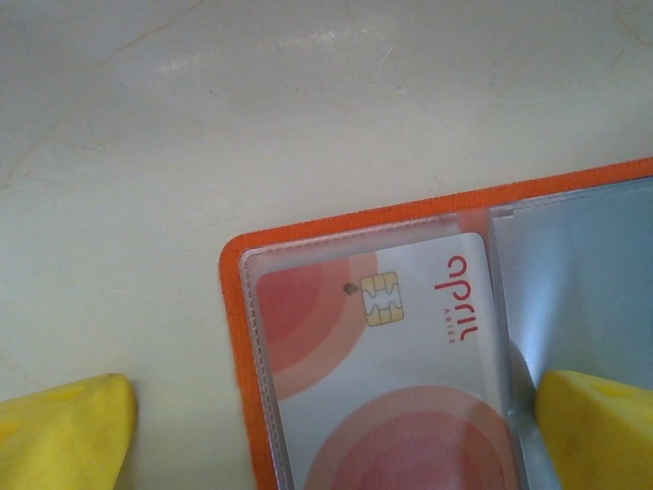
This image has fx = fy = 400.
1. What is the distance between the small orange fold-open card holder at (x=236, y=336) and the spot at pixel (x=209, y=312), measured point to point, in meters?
0.009m.
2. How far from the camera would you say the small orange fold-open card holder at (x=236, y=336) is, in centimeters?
9.6cm.
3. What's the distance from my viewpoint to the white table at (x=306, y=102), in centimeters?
9.9cm.
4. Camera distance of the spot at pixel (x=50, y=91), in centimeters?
9.5cm.
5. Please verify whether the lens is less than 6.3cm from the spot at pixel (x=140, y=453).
No.
